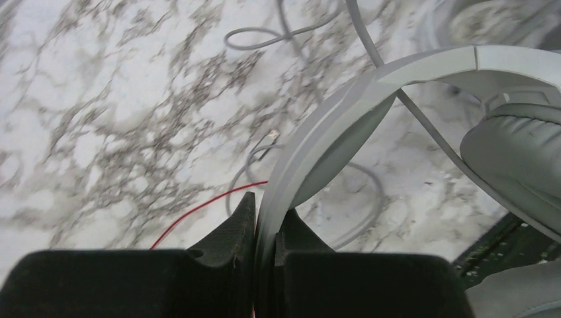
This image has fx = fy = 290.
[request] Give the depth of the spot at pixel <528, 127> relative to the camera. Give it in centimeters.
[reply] 10.7 centimeters
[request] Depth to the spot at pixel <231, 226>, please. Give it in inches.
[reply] 3.7 inches
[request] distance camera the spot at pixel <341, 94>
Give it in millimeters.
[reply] 100 millimeters
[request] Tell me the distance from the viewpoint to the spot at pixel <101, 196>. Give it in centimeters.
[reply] 41.1 centimeters
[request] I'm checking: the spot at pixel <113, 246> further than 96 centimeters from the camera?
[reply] nope
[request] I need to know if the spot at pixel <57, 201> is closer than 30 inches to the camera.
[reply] yep
